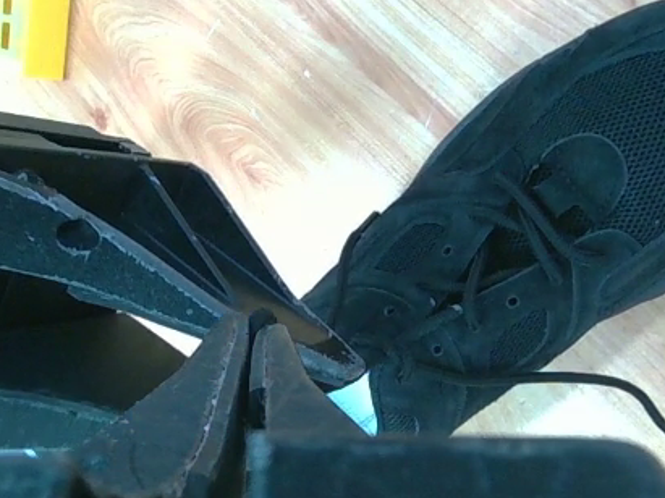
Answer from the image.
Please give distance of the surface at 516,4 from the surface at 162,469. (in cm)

My estimate is 28.8 cm.

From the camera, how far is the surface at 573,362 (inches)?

Its depth is about 12.5 in.

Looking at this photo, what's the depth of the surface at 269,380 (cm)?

I'd estimate 10.6 cm.

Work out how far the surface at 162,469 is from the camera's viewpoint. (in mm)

The surface at 162,469 sits about 72 mm away.

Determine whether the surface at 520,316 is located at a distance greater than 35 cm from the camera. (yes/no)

No.

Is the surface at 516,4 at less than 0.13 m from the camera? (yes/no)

No.

